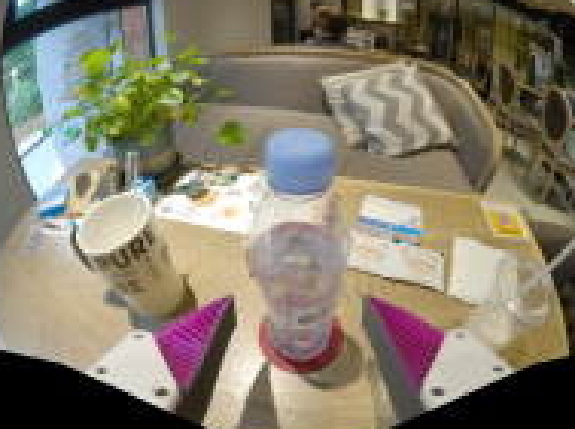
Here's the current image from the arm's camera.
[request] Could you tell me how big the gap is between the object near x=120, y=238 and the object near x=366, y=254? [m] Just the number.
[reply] 0.202
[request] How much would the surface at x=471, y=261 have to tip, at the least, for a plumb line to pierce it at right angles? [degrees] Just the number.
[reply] 1
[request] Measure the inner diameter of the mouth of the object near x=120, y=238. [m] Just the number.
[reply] 0.087
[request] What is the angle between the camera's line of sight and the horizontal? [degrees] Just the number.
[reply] 42
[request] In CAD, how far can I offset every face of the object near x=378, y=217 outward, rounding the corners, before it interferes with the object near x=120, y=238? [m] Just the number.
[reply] 0.240
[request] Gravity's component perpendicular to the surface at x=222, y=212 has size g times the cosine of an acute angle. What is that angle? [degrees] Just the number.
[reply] 1
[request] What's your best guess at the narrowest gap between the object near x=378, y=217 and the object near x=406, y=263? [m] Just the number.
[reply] 0.010
